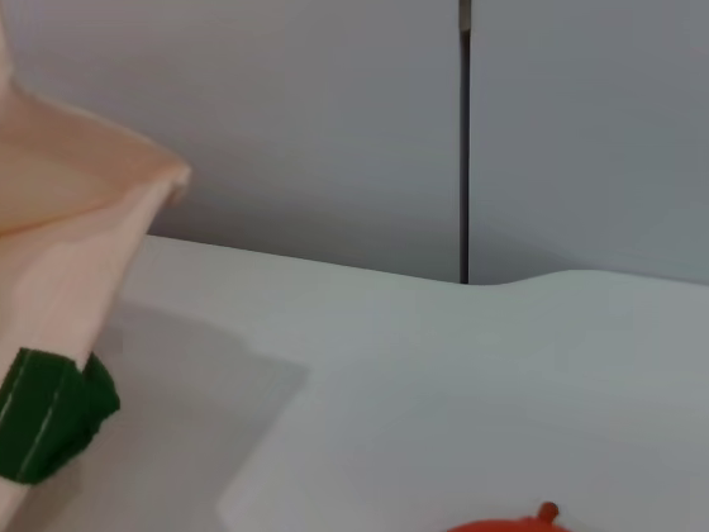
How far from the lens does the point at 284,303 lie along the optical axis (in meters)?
0.42

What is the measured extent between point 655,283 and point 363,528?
0.660 ft

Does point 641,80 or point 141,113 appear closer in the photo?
point 641,80

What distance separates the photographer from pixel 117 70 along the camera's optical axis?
423mm

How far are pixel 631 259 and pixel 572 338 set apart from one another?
0.174 ft

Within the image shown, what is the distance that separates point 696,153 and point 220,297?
25.4cm

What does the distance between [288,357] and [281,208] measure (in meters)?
0.10

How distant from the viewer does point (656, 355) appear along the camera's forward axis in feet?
1.20

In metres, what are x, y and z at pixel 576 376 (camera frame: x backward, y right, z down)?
(-0.361, 0.105, 0.052)

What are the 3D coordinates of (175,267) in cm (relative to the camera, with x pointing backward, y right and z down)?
(-45.7, -10.6, 0.1)

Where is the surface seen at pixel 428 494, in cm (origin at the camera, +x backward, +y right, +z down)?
(-32.2, 3.1, 9.6)

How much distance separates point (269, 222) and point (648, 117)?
22.7 cm

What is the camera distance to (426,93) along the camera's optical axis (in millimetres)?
362

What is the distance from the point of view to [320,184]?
427 millimetres

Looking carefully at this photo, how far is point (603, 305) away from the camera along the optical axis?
0.39 metres

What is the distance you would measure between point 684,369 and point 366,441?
0.501ft

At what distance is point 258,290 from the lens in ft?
1.42

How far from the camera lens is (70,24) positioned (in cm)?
41.3

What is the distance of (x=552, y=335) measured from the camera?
381 millimetres
